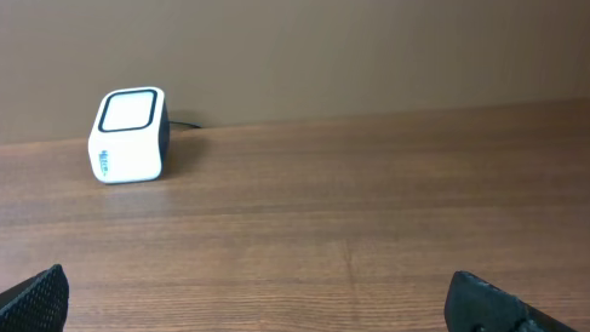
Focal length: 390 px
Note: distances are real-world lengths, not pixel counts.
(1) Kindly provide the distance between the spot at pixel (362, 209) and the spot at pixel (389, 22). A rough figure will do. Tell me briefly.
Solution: 29 cm or so.
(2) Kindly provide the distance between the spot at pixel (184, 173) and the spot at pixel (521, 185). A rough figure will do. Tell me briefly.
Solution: 39 cm or so.
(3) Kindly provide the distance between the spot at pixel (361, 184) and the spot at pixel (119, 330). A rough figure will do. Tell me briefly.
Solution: 29 cm or so.
